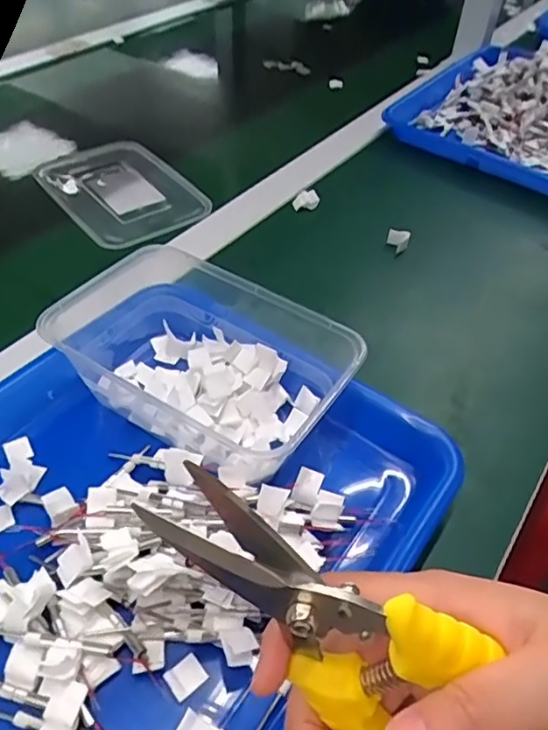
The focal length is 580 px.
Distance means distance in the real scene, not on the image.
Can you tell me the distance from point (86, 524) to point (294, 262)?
335 mm

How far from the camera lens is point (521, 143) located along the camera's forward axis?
2.053 ft

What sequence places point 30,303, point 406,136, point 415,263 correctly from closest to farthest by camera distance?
1. point 30,303
2. point 415,263
3. point 406,136

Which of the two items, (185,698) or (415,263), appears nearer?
(185,698)

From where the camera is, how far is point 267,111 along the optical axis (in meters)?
0.830

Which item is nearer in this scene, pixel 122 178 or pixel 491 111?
pixel 122 178

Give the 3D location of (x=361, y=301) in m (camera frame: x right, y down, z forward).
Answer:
(0.081, -0.058, 0.529)

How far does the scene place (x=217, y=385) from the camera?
346 millimetres

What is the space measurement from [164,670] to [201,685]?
0.020 m

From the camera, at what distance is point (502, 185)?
0.589 meters

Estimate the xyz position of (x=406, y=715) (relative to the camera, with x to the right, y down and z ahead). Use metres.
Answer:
(0.040, 0.104, 0.172)

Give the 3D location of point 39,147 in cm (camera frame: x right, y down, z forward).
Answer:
(-24.9, -23.2, 61.5)

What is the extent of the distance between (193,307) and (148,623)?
204 mm

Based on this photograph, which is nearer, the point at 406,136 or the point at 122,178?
the point at 122,178

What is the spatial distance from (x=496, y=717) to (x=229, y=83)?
112.2 centimetres

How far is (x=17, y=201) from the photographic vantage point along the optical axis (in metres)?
0.544

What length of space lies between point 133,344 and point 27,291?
116 millimetres

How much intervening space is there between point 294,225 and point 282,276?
0.160 ft

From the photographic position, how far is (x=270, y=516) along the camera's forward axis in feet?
0.953

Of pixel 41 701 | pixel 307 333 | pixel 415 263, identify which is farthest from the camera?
pixel 415 263

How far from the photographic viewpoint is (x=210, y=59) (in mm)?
1075

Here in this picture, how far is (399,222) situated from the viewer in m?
0.508

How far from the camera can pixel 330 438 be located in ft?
1.209
